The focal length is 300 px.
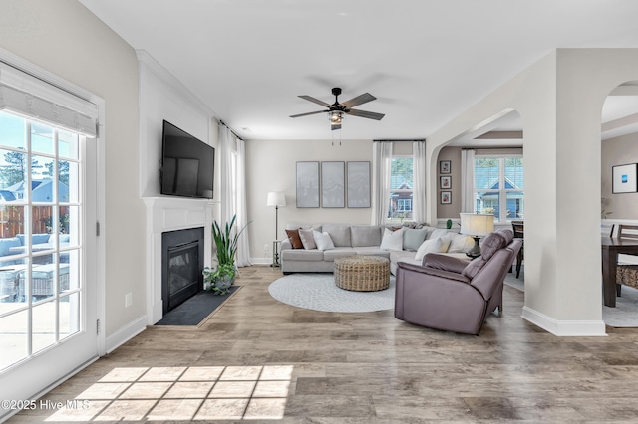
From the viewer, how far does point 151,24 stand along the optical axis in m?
2.37

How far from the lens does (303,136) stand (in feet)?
20.1

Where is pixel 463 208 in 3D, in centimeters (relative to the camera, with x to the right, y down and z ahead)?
(314, -8, 658)

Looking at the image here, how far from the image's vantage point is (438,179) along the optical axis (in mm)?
6715

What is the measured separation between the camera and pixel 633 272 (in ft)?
11.2

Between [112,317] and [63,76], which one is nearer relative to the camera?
[63,76]

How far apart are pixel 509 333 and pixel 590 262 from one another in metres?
1.00

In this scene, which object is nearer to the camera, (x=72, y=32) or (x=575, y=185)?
(x=72, y=32)

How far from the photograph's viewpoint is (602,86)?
110 inches

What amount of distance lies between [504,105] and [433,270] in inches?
86.0

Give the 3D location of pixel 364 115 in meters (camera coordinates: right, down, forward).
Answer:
(0.55, -1.17, 3.66)

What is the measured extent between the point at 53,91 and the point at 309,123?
365 centimetres

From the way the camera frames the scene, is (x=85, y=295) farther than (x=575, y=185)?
No

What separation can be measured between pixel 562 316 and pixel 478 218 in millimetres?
1225

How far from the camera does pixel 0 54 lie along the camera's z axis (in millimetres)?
1602

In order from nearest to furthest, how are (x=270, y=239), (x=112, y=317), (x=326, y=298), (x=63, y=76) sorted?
(x=63, y=76) → (x=112, y=317) → (x=326, y=298) → (x=270, y=239)

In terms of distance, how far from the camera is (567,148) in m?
2.77

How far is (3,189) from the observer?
1660 millimetres

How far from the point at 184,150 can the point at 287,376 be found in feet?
8.77

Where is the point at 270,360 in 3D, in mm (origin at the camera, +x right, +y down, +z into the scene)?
(-370, 1140, 2311)

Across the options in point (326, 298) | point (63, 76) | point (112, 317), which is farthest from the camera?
point (326, 298)

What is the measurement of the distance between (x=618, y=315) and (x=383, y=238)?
325 cm

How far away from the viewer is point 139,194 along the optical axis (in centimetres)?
288
